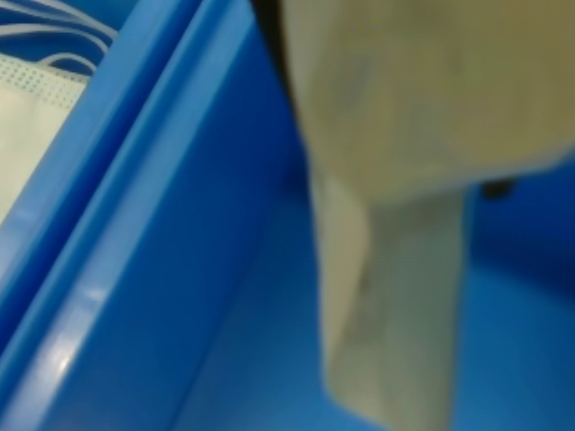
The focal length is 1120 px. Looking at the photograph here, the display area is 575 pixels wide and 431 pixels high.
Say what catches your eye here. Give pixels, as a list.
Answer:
- cotton packet [458,20]

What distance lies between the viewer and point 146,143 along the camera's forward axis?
0.805 feet

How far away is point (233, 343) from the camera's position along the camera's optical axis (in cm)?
35.3

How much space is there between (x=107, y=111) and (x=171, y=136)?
0.015m

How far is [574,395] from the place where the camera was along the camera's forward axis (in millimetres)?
351

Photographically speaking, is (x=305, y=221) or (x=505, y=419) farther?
(x=305, y=221)

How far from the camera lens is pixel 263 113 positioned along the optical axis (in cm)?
31.0

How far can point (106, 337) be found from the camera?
23.7 cm

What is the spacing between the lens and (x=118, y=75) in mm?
250

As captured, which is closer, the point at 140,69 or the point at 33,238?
the point at 33,238

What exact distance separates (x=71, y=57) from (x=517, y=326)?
17.7cm

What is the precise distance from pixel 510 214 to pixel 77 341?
177 mm

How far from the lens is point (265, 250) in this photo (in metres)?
0.371

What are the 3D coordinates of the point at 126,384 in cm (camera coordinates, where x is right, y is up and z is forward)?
(-3.7, -4.0, 26.8)

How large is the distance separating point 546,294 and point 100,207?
0.184m

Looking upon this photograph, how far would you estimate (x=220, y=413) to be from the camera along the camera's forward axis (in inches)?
13.37

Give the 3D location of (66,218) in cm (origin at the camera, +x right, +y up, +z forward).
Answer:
(-4.5, 0.0, 23.5)

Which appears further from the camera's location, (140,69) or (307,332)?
(307,332)
